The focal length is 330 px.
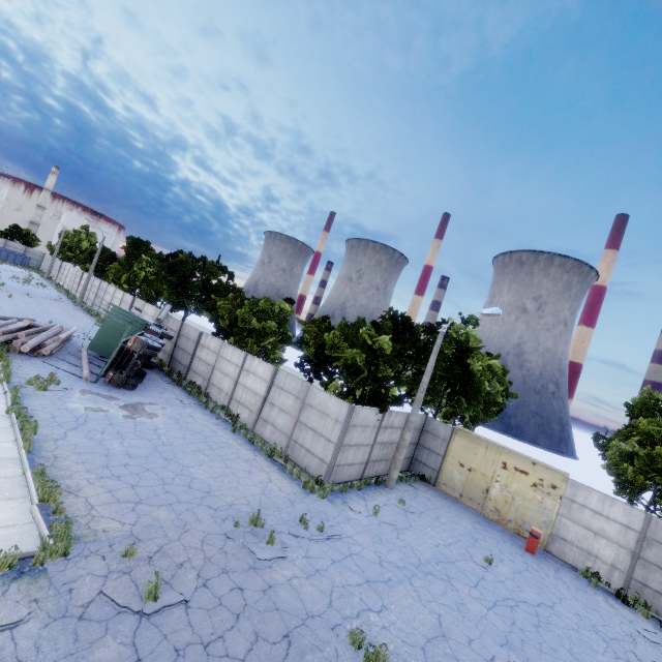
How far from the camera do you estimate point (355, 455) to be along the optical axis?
1588 centimetres

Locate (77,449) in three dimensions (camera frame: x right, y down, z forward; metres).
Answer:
(-8.26, 3.85, 10.77)

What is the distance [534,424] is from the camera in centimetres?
7106

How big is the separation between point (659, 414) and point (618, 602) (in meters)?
18.4

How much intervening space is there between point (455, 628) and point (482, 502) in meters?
10.8

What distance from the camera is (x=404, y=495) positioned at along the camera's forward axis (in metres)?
16.8

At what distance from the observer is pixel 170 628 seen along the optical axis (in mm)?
6199

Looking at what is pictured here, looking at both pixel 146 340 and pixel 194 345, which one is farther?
pixel 194 345

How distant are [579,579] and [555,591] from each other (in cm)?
291

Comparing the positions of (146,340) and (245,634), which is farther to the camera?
(146,340)

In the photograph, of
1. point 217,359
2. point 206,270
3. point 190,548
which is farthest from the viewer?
point 206,270

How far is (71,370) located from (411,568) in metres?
18.6

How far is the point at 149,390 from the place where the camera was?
62.0 feet

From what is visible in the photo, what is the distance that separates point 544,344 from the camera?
7738 centimetres

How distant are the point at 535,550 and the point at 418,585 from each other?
8674 mm

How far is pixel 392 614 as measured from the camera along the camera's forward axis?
851 centimetres

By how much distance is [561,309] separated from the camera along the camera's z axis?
259 ft

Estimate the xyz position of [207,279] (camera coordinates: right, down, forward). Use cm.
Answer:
(-1149, -476, 3077)

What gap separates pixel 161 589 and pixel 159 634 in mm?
1012

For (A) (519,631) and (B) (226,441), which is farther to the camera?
(B) (226,441)

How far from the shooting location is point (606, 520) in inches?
595

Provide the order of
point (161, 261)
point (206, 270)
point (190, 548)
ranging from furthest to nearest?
1. point (206, 270)
2. point (161, 261)
3. point (190, 548)

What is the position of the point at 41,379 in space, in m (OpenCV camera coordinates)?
(-12.34, 2.05, 14.13)
